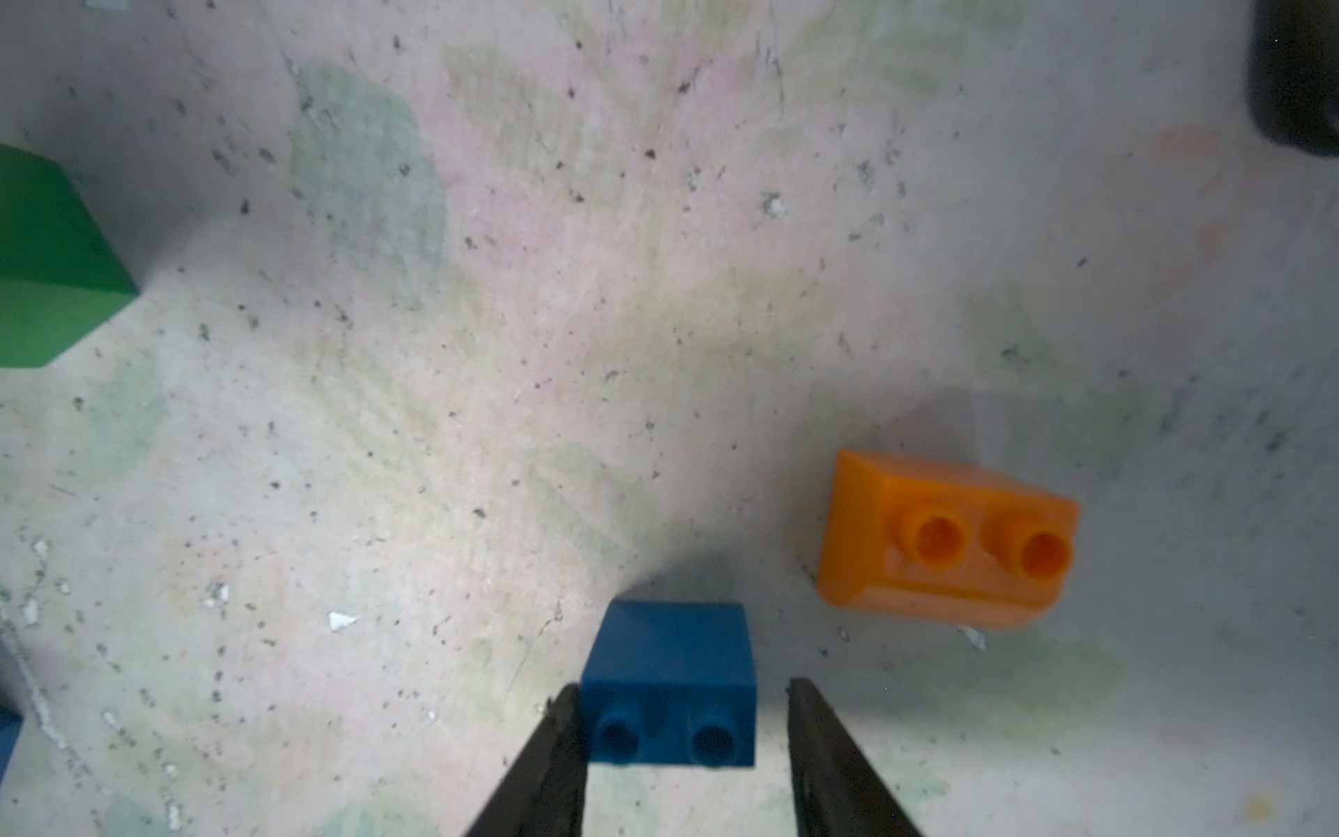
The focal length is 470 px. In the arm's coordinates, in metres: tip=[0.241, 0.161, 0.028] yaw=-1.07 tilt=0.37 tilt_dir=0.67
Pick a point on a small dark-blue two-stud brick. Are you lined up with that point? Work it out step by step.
Small dark-blue two-stud brick: pixel (671, 674)
Where the gripper would land: (679, 702)
Offset right in the image ~ -0.001 m
Offset up in the image ~ 0.013 m
Image right, in the arm's axes = (cos(yaw), sin(yaw)) = (cos(-1.07), sin(-1.07)) = (0.480, -0.877)
Image up, in the arm's axes = (-sin(yaw), cos(yaw)) = (0.877, 0.480)
Move = offset right * image right + offset up * image up = -0.001 * (0.480, -0.877) + 0.013 * (0.877, 0.480) = (0.011, 0.007) m
Target = tip + move = (0.241, 0.161) + (0.011, 0.007) = (0.252, 0.168) m
Distance to move = sqrt(0.011**2 + 0.007**2) = 0.013 m
Lined up (within 0.02 m)? 0.013 < 0.02, so yes
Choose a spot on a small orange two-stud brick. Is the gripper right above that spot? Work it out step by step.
Small orange two-stud brick: pixel (941, 543)
Where the gripper would land: (679, 702)
Offset right in the image ~ 0.043 m
Offset up in the image ~ 0.036 m
Image right, in the arm's axes = (cos(yaw), sin(yaw)) = (cos(-1.07), sin(-1.07)) = (0.480, -0.877)
Image up, in the arm's axes = (-sin(yaw), cos(yaw)) = (0.877, 0.480)
Move = offset right * image right + offset up * image up = 0.043 * (0.480, -0.877) + 0.036 * (0.877, 0.480) = (0.052, -0.020) m
Target = tip + move = (0.241, 0.161) + (0.052, -0.020) = (0.293, 0.141) m
Distance to move = sqrt(0.052**2 + (-0.020)**2) = 0.056 m
Lined up (within 0.02 m)? 0.056 >= 0.02, so no
